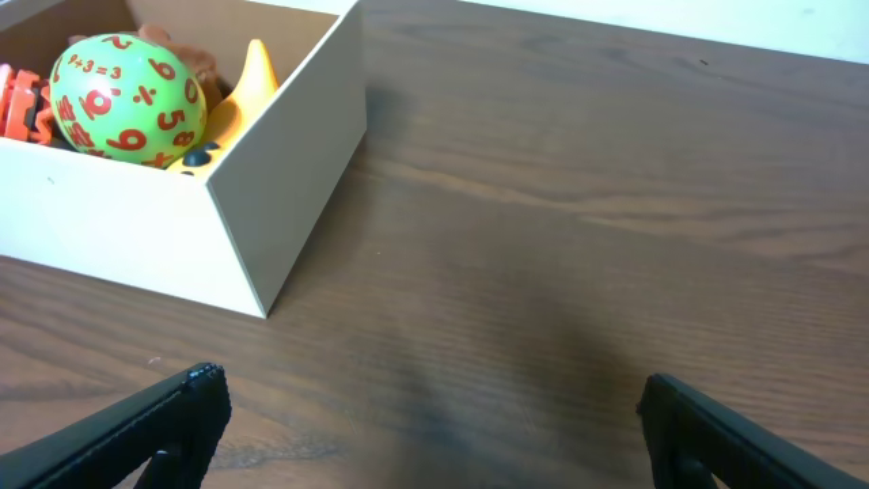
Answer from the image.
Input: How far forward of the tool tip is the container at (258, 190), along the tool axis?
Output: 12.3 cm
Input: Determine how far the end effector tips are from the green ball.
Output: 19.5 cm
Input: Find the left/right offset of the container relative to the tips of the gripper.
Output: 8.0 cm to the left
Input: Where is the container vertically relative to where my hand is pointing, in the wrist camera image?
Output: 0.8 cm up
